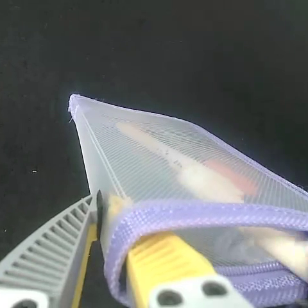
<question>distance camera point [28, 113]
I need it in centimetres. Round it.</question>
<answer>28 centimetres</answer>
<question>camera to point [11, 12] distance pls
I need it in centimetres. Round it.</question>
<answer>28 centimetres</answer>
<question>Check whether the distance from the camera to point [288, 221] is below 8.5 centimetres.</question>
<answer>no</answer>
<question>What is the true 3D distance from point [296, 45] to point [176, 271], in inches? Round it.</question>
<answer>13 inches</answer>
